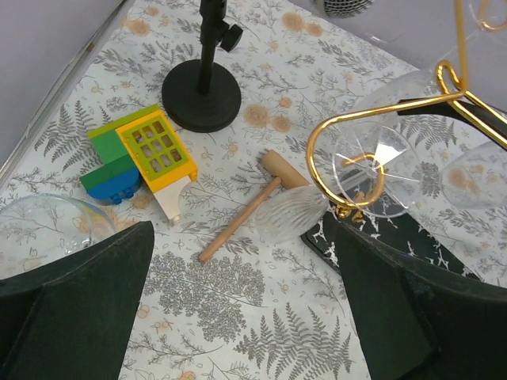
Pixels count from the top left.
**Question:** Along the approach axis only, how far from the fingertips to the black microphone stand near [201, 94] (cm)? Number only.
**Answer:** 30.6

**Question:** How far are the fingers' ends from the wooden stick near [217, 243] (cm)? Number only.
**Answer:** 25.4

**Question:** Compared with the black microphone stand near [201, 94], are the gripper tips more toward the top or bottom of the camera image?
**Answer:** bottom

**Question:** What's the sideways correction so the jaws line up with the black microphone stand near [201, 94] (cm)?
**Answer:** left 6.5

